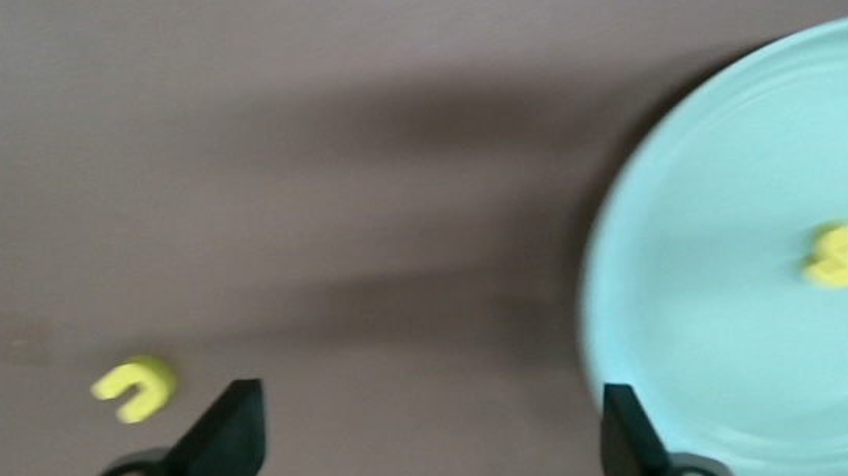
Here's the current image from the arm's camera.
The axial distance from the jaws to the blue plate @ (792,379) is 7.6 centimetres.
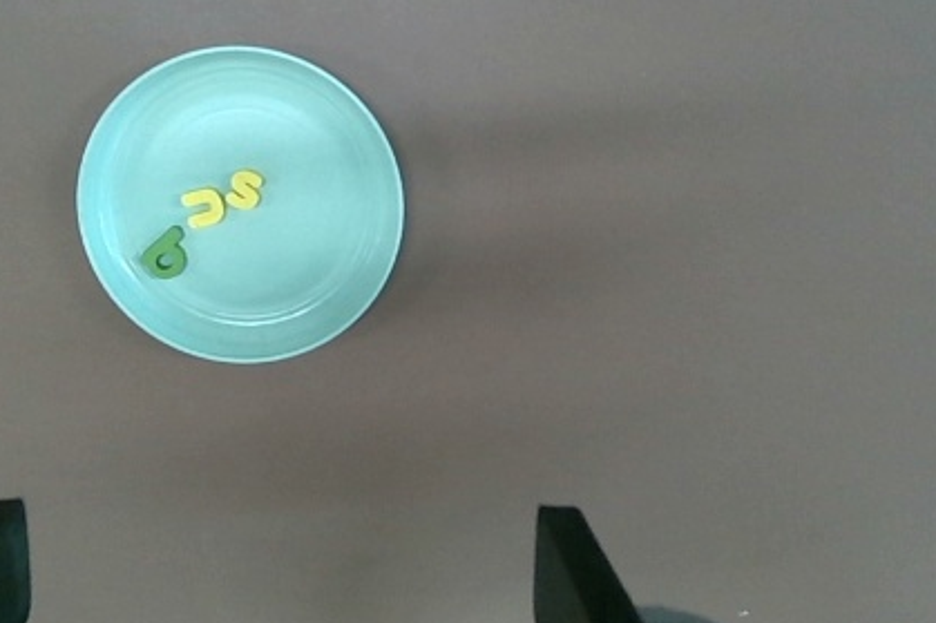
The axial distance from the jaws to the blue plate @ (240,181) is 38.5 centimetres.
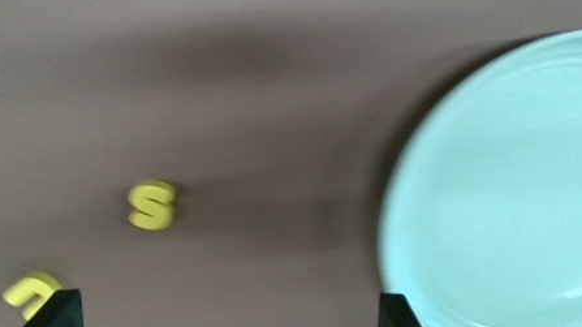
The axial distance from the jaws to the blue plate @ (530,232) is 10.6 centimetres.
